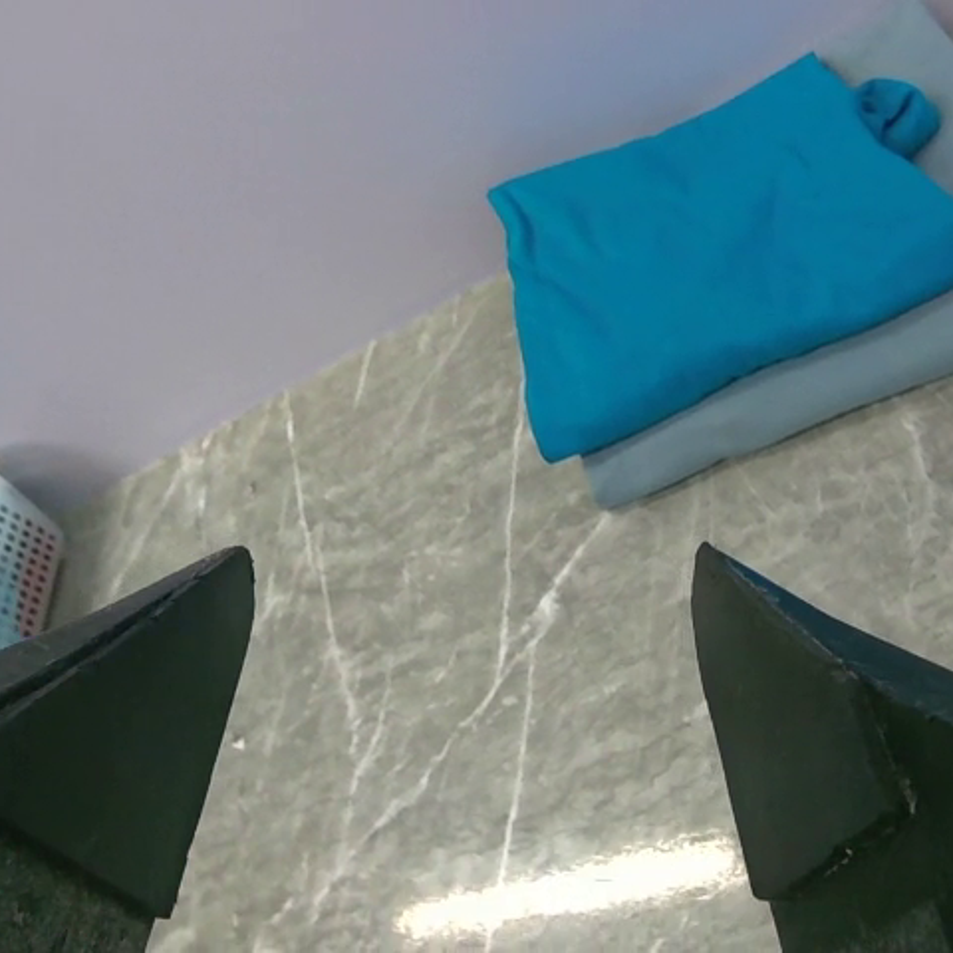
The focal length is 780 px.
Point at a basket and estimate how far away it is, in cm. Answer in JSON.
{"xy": [0, 576], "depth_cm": 63.5}
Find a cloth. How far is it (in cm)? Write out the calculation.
Pixel: (685, 259)
Endpoints: (518, 330), (909, 165)
Apparent size = sqrt((909 - 518)**2 + (330 - 165)**2) = 424 px
True size ~ 20.9 cm
Depth = focal length * true size / apparent size = 780 * 20.9 / 424 = 38.4 cm
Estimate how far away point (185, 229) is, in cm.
51.9
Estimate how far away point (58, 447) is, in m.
0.69
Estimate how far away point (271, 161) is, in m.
0.49
